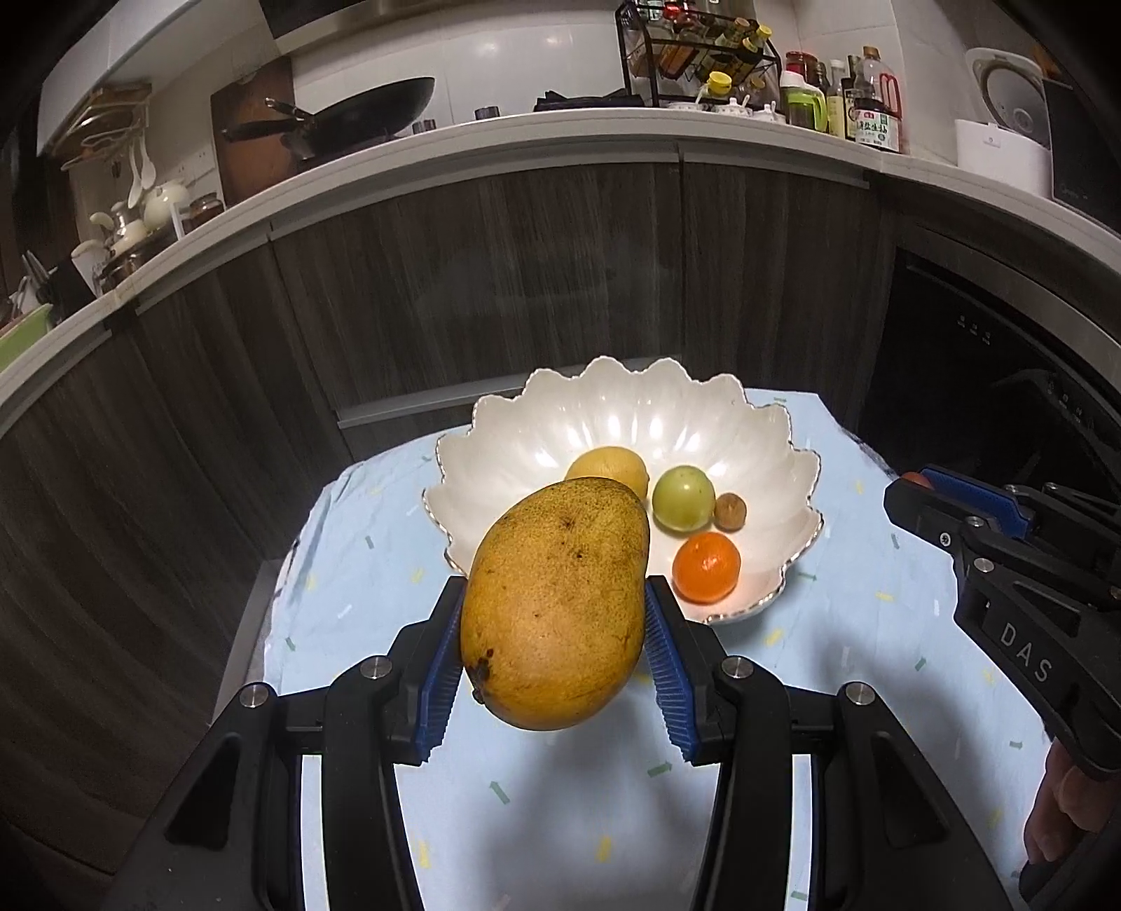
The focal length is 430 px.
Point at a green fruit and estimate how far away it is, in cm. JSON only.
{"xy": [683, 501], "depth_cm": 29.8}
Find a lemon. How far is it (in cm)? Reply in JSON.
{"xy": [616, 463], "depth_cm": 31.0}
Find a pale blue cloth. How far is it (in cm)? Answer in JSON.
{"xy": [578, 817], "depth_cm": 17.9}
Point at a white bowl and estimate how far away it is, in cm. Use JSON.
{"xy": [519, 444], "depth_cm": 38.4}
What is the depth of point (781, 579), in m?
0.21
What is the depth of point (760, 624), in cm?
25.4
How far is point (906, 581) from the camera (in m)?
0.24
